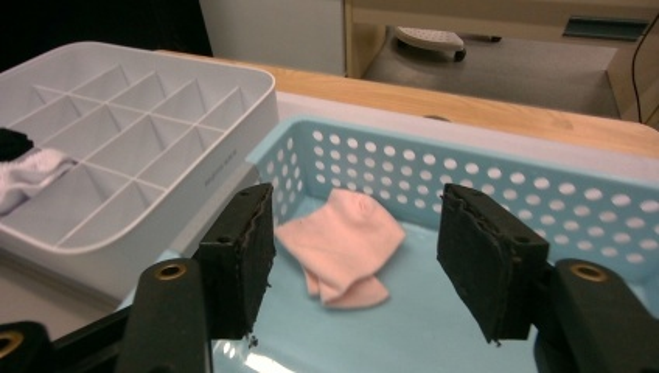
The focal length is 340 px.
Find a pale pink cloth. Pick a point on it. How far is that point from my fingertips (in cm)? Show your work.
Where the fingertips would meet: at (355, 212), depth ≈ 11.2 cm
Pale pink cloth: at (344, 240), depth ≈ 26.8 cm
Forward = object depth - fingertip depth = 26.8 - 11.2 = 15.6 cm
Right of the fingertips ≈ 0.4 cm
Down from the fingertips ≈ 3.4 cm
Distance = sqrt(forward^2 + right^2 + down^2) = sqrt(15.6^2 + 0.4^2 + 3.4^2) = 16.0 cm
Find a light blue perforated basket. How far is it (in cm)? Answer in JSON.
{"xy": [589, 210], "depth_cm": 22.3}
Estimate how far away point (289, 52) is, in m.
1.60
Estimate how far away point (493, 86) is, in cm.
153.3
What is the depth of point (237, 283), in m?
0.07
